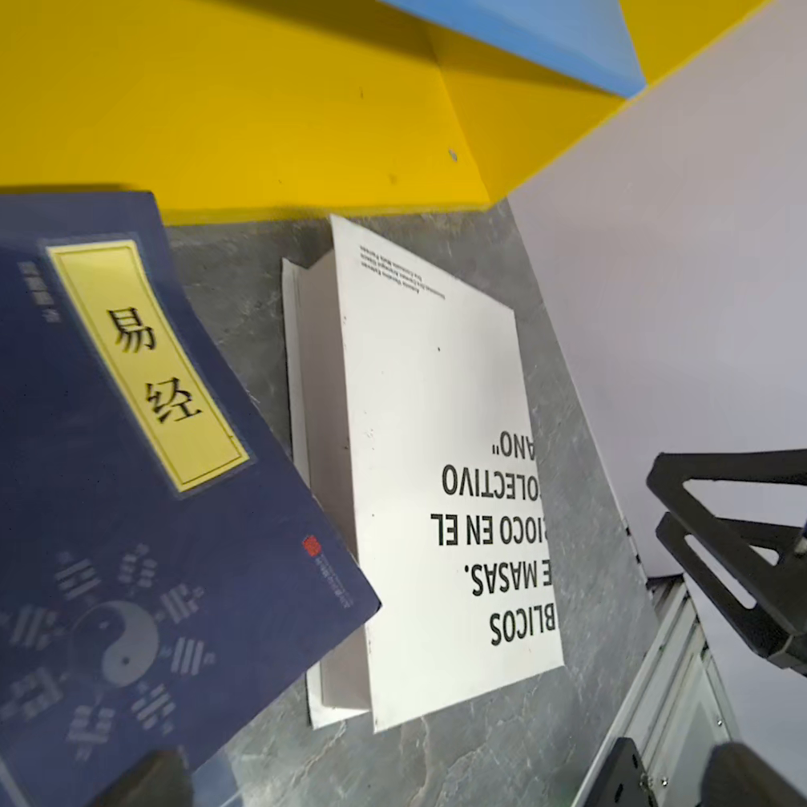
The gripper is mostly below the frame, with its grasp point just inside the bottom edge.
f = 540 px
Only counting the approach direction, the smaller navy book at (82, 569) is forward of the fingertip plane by 0.08m.
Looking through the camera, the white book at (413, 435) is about 0.27m away.
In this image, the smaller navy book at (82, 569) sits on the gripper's left.
